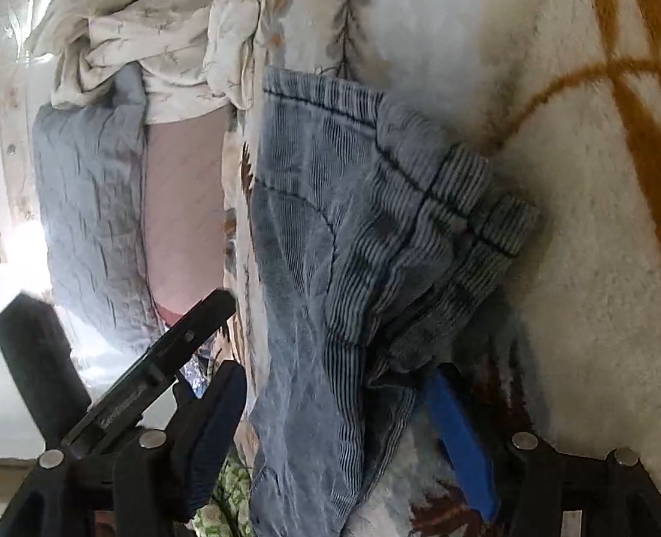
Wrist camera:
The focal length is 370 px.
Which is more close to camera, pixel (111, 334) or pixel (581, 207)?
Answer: Pixel (581, 207).
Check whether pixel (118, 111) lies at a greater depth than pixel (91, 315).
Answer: Nope.
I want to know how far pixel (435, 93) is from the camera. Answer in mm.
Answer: 118 mm.
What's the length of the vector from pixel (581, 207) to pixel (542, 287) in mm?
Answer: 25 mm.
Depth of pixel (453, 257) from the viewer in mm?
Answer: 96 mm.
